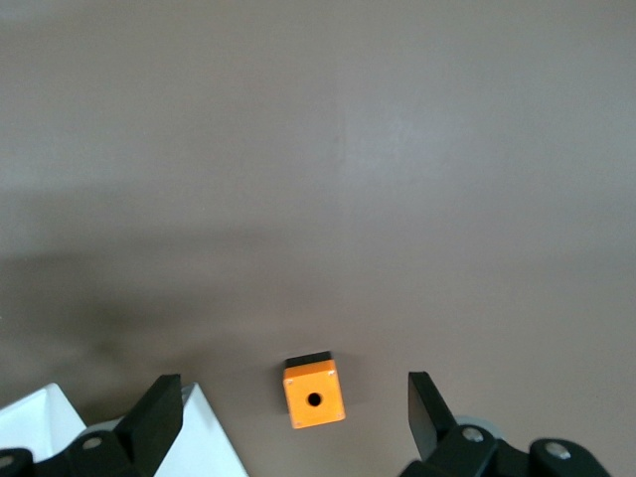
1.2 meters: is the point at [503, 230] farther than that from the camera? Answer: No
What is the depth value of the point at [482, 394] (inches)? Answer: Roughly 24.2 inches.
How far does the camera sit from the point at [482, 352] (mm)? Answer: Roughly 604 millimeters from the viewpoint.
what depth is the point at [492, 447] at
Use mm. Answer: Close to 99 millimeters.
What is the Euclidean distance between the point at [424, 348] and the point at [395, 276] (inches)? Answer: Somewhere around 5.0 inches.
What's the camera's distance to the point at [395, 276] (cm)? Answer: Close to 57.9 centimeters.
